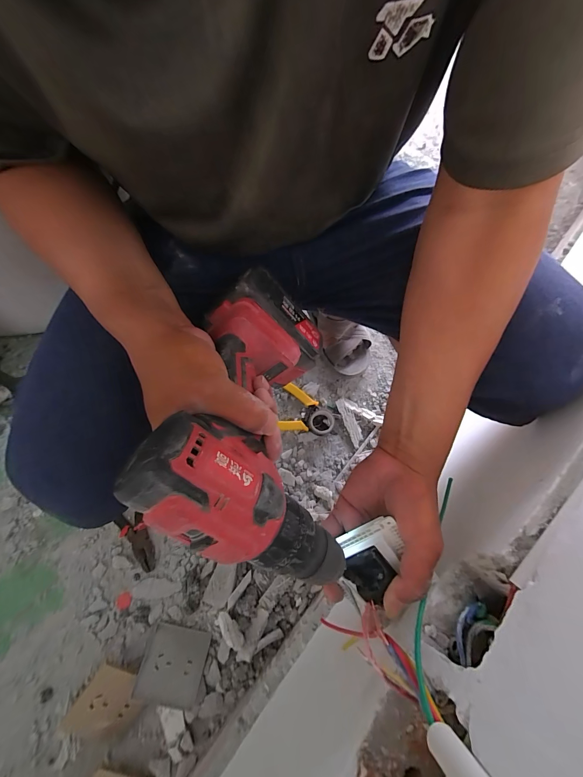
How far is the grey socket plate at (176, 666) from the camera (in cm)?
45.0
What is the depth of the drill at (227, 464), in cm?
26.7
